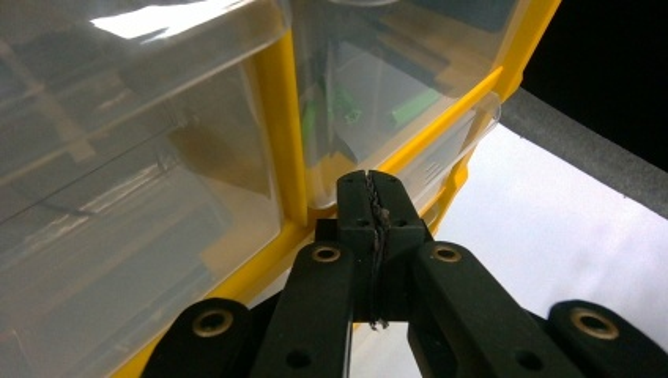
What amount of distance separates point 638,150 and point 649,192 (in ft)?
0.517

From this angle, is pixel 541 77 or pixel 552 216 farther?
pixel 541 77

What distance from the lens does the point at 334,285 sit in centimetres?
6.5

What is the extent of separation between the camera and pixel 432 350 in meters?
0.070

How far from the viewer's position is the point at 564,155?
4.162 ft

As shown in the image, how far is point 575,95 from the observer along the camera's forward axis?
1123 mm

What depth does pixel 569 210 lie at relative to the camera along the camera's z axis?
36.7 cm

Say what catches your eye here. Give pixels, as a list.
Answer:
- clear drawer [385,87]

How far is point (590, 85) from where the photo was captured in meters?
1.070

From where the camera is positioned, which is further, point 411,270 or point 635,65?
point 635,65

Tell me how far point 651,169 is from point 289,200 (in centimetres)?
146.0

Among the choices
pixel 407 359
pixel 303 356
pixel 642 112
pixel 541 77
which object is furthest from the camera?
pixel 541 77

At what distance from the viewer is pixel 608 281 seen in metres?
0.324

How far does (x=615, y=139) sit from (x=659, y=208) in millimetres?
266

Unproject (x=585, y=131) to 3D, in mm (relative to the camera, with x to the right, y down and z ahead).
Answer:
(880, -203, 1187)

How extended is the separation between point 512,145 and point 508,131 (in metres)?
0.023

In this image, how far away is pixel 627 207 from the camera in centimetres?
37.0

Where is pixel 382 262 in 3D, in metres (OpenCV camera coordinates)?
(0.011, 0.017, 0.082)
